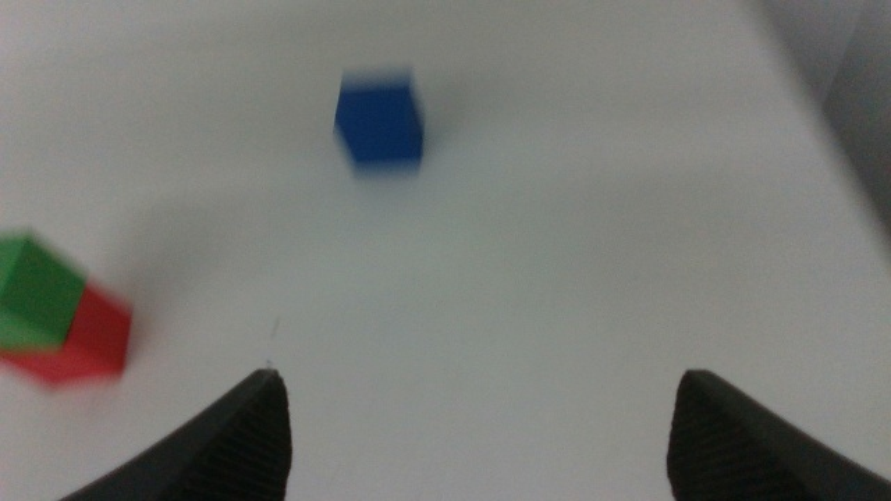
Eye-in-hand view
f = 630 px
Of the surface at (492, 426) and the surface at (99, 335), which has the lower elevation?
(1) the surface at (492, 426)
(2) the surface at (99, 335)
1

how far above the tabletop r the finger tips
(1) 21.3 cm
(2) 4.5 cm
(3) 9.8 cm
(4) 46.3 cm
1

